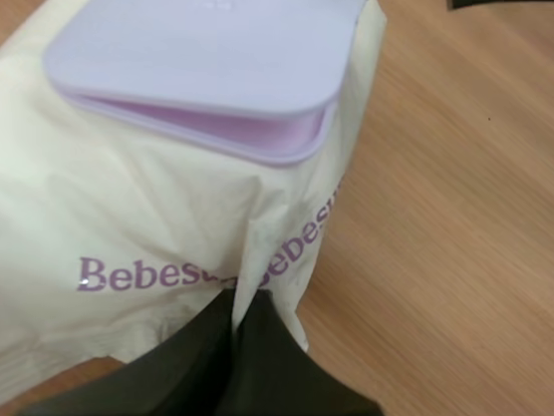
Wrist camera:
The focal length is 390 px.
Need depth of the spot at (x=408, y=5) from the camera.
approximately 33 centimetres
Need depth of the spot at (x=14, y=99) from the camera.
approximately 12 centimetres
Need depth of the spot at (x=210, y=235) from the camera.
approximately 12 centimetres
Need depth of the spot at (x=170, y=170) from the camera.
approximately 12 centimetres
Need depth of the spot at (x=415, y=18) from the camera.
approximately 32 centimetres
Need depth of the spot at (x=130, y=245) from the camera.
approximately 12 centimetres
